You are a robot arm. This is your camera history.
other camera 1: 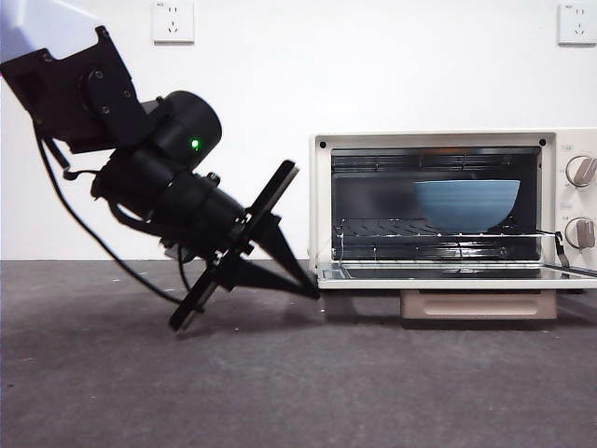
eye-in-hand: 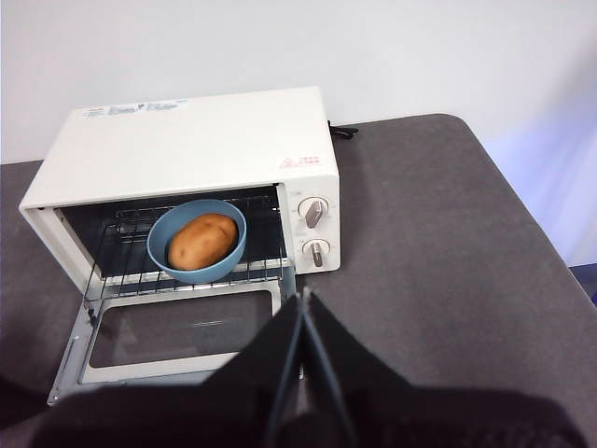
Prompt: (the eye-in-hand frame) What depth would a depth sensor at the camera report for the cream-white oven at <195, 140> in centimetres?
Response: 53.1 cm

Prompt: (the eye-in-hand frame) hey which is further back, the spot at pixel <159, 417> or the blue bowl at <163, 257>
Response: The blue bowl at <163, 257>

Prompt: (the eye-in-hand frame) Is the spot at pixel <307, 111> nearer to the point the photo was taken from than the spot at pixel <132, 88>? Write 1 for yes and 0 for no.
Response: 1

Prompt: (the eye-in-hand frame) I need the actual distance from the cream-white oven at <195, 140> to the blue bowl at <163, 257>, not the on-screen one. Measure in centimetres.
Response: 15.2 cm

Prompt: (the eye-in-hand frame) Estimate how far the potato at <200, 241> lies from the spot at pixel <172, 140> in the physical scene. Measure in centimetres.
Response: 13.7 cm

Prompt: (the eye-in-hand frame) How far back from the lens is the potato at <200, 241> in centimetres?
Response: 49.7 cm

